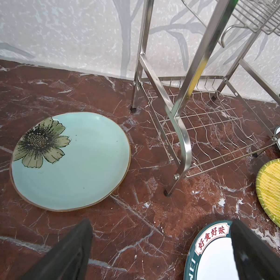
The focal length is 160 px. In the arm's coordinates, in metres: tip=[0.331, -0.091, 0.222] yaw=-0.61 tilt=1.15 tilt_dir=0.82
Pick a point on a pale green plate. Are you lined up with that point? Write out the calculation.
Pale green plate: at (75, 164)
Spot straight below the gripper: (123, 257)
Gap right in the image ≈ -0.112 m
Gap up in the image ≈ 0.135 m
Image right, in the arm's axes = (cos(yaw), sin(yaw)) = (cos(-0.61), sin(-0.61)) = (0.820, -0.573)
Image up, in the arm's axes = (-sin(yaw), cos(yaw)) = (0.573, 0.820)
Move = gap right * image right + gap up * image up = -0.112 * (0.820, -0.573) + 0.135 * (0.573, 0.820) = (-0.014, 0.175) m
New position = tip + move = (0.331, -0.091) + (-0.014, 0.175) = (0.317, 0.084) m
Distance to move = sqrt((-0.014)^2 + 0.175^2) = 0.176 m
Lined up (within 0.02 m)? 0.176 >= 0.02, so no
